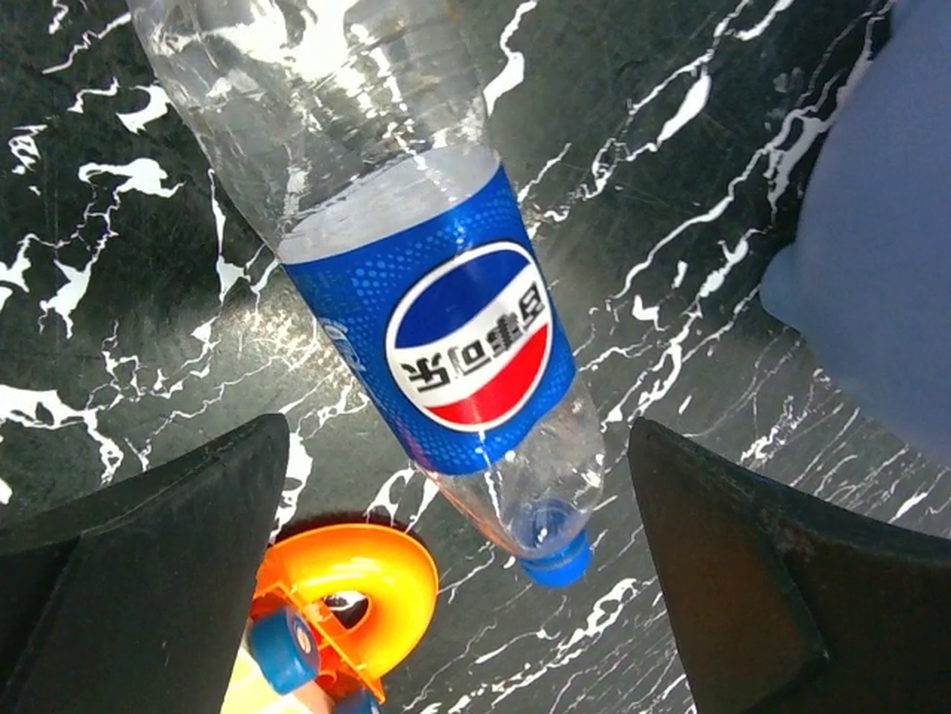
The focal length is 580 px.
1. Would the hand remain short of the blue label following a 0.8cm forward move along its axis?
Yes.
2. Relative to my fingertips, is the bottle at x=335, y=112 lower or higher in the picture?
Higher.
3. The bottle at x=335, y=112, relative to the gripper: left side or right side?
Left.
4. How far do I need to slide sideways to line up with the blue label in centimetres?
0.5cm left.
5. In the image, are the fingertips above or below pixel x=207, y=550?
Above.
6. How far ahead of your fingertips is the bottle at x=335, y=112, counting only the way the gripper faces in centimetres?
2.9cm.
